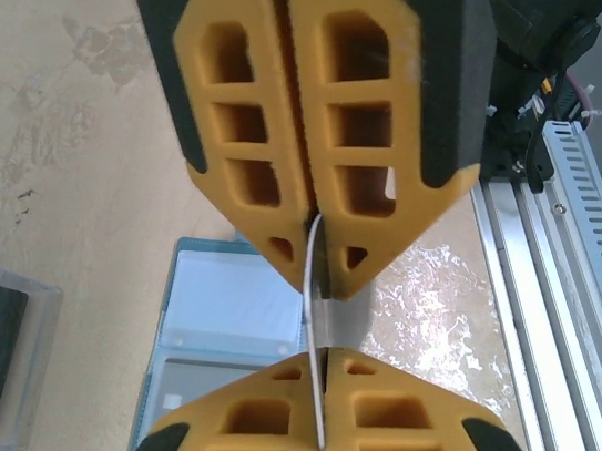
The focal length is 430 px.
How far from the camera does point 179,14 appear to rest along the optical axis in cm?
7.2

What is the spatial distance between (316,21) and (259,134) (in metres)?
0.029

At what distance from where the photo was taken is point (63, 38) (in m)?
0.434

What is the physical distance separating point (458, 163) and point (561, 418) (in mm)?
320

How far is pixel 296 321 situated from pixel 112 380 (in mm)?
130

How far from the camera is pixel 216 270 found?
1.075ft

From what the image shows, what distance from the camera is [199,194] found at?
1.192 feet

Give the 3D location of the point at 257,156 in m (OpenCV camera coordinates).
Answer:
(-0.008, -0.013, 0.080)

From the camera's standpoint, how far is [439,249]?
1.162 feet

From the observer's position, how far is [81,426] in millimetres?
284

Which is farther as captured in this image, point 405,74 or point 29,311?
point 29,311

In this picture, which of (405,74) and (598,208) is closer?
(405,74)

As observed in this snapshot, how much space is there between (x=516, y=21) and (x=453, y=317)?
0.758ft

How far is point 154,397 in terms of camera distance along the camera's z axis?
0.946 ft

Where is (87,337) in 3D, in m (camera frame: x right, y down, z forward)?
(-0.149, 0.078, 0.308)

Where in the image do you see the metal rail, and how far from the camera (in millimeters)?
(565, 248), 359 millimeters

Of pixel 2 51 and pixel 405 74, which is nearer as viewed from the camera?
pixel 405 74

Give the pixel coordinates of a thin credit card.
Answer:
(313, 282)

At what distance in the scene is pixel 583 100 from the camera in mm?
429
